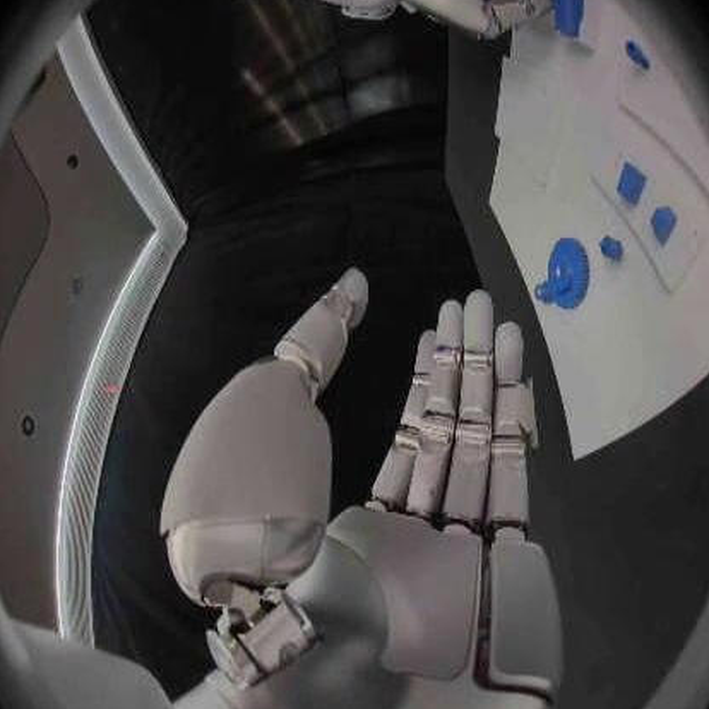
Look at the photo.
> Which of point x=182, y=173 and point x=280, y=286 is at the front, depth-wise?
point x=280, y=286
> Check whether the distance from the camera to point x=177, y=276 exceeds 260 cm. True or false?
False.
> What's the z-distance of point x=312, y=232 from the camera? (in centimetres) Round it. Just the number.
97
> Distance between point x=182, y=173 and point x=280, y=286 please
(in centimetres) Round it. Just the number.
124
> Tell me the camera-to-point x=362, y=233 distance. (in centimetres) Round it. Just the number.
90
